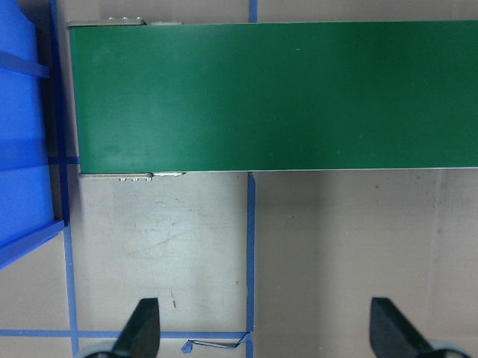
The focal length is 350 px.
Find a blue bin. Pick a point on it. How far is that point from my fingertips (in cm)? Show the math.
Where the fingertips would meet: at (267, 304), depth ~ 16.0 cm
Blue bin: at (28, 225), depth ~ 38.9 cm
Forward = object depth - fingertip depth = 38.9 - 16.0 = 22.9 cm
Right of the fingertips ~ -25.1 cm
Down from the fingertips ~ -0.7 cm
Straight-line distance = sqrt(forward**2 + right**2 + down**2) = sqrt(22.9**2 + (-25.1)**2 + (-0.7)**2) = 34.0 cm
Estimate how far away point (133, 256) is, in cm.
45.4
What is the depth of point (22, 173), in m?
0.38
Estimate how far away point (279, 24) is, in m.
0.35
